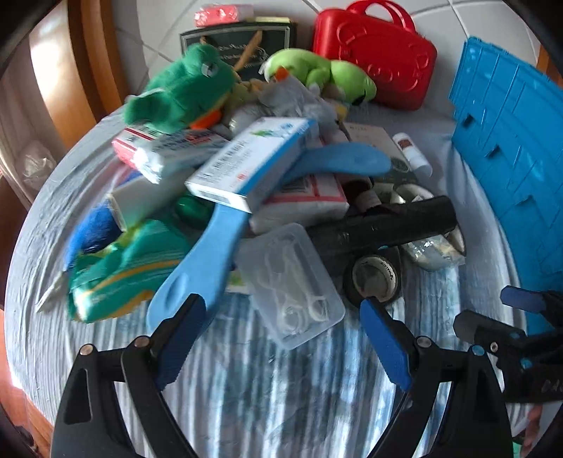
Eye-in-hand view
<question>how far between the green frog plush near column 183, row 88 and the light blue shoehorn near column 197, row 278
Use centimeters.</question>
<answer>About 17.9 cm.</answer>
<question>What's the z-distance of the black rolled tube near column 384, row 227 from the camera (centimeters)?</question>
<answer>About 16.7 cm.</answer>
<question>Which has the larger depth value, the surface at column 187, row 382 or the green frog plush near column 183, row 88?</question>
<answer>The green frog plush near column 183, row 88.</answer>
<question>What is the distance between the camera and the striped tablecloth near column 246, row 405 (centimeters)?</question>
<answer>About 12.9 cm.</answer>
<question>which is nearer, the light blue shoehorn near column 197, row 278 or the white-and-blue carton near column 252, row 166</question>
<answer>The light blue shoehorn.</answer>
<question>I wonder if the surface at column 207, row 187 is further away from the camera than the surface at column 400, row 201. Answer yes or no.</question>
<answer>No.</answer>
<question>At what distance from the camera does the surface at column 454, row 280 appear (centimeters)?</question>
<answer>About 18.6 cm.</answer>
